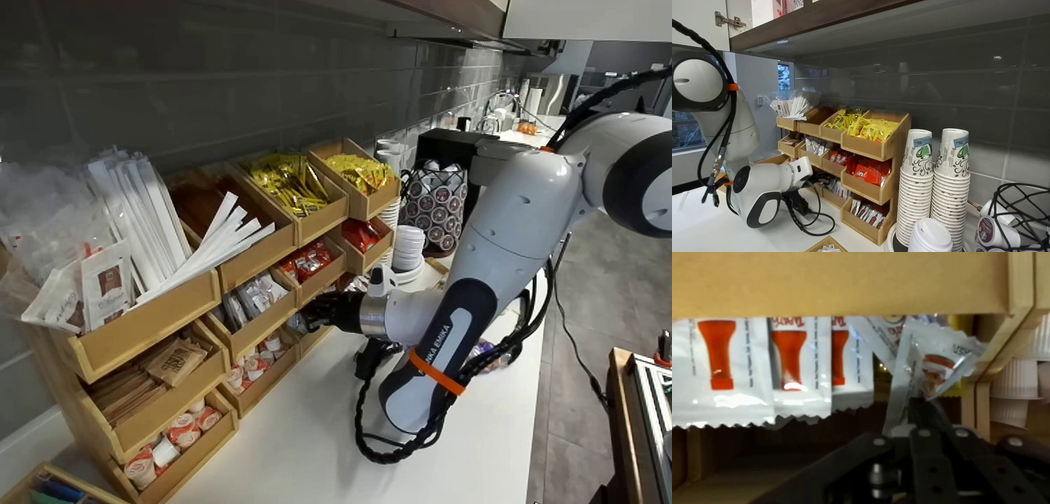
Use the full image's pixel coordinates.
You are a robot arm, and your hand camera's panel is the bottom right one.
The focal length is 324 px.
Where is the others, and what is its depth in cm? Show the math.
Position in the image: (719, 371)
Edge pixels: (705, 318), (711, 426)
Span in pixels = sqrt((711 - 705)**2 + (426 - 318)**2) = 108 px
Actual span ~ 4.4 cm
Distance from the camera = focal length * actual span / span in pixels = 324 * 4.4 / 108 = 13.2 cm
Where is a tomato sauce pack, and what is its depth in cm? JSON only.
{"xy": [926, 367], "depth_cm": 14.4}
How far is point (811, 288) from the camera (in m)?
0.124
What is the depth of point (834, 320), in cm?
13.9
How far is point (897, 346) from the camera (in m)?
0.141
